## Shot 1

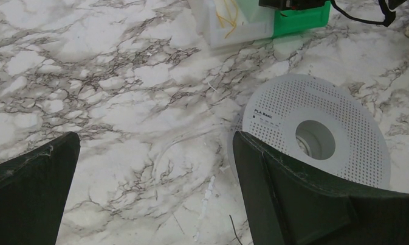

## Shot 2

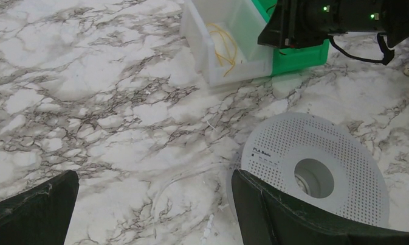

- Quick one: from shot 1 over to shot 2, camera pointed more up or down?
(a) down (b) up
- (b) up
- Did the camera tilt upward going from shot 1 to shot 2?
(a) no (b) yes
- (b) yes
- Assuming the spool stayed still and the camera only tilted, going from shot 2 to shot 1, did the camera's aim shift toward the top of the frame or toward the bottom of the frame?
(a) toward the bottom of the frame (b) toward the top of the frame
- (a) toward the bottom of the frame
